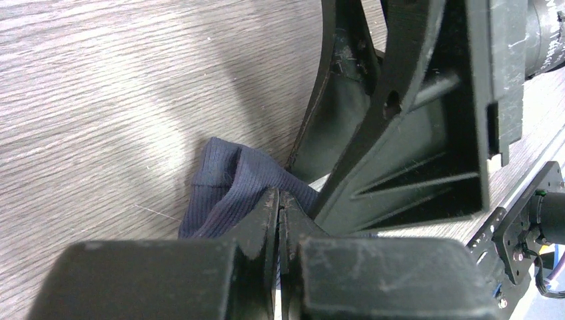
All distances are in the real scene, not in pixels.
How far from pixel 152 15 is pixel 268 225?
12.7cm

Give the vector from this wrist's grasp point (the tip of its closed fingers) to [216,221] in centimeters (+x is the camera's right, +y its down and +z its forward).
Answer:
(-2.7, 0.8, -2.2)

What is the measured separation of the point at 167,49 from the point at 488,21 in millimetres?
138

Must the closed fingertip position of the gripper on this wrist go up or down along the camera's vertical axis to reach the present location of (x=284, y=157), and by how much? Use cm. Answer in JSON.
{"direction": "up", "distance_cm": 2.0}

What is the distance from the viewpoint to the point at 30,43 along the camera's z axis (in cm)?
12.1

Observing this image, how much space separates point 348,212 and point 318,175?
0.057 meters

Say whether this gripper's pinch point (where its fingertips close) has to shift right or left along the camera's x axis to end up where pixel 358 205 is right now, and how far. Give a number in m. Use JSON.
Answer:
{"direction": "right", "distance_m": 0.036}

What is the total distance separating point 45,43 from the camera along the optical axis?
124 millimetres

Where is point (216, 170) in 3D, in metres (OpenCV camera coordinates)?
(-0.034, 0.004, 0.150)

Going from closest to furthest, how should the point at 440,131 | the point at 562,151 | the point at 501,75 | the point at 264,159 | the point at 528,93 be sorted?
the point at 501,75, the point at 440,131, the point at 264,159, the point at 528,93, the point at 562,151

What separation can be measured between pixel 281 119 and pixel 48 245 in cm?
13.3

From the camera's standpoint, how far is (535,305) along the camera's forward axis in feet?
1.180

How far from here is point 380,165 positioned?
4.55 inches

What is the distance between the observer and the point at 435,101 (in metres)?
0.103

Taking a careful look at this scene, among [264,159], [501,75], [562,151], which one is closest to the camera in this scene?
[501,75]

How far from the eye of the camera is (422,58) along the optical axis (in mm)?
80

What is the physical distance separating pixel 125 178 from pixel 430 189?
0.463 ft

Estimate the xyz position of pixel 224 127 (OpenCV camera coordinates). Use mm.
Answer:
(-33, -20, 164)

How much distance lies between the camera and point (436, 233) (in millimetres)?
265

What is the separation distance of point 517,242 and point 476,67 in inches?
13.57

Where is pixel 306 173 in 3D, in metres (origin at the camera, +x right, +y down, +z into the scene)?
(0.015, 0.007, 0.179)

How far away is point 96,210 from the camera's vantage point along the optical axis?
0.428ft

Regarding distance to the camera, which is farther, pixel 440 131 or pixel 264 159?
pixel 264 159

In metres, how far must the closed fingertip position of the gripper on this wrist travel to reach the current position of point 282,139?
0.046

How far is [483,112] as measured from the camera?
0.091m

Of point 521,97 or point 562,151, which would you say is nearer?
point 521,97

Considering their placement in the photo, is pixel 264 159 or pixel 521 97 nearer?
pixel 521 97
